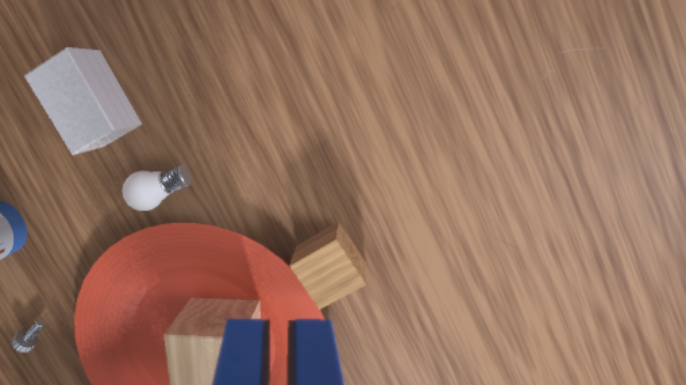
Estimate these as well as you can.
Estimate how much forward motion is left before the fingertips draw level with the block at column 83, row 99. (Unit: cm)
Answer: 21.5 centimetres
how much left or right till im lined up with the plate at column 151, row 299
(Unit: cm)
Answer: 10.7 centimetres left
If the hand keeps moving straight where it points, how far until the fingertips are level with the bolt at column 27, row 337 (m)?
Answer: 0.214 metres
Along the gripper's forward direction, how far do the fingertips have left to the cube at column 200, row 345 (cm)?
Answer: 14.9 centimetres
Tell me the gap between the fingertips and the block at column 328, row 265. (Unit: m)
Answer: 0.200 metres
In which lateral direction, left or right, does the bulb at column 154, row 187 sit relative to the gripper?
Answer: left
